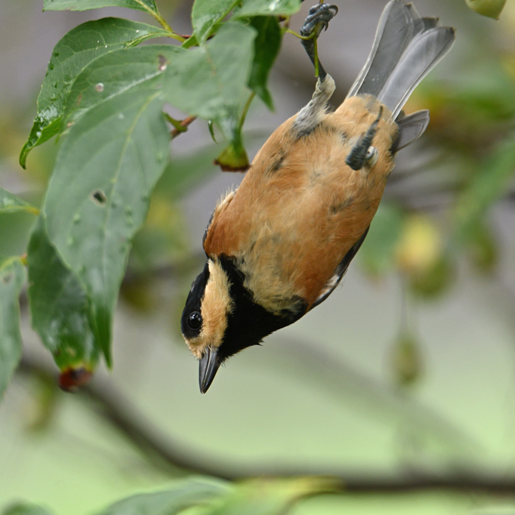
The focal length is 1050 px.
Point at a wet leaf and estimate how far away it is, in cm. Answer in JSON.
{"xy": [106, 190], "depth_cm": 25.5}
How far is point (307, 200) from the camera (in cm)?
35.9
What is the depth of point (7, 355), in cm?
27.2
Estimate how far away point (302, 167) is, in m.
0.367
